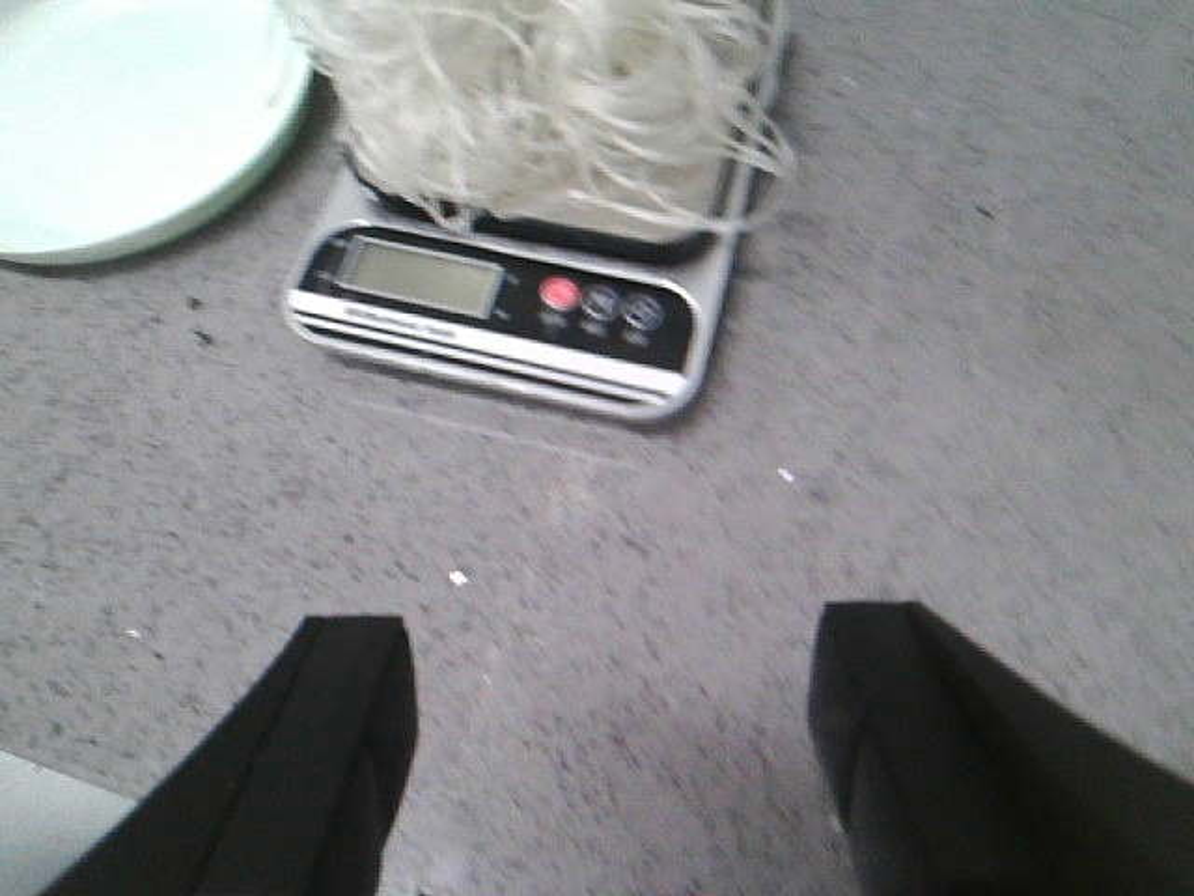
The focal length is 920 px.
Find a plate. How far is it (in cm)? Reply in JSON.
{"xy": [146, 111], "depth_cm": 39.1}
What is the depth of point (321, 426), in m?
0.323
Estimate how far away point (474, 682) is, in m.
0.280
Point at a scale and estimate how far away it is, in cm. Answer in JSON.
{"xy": [583, 308], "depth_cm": 31.4}
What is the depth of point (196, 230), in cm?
36.6
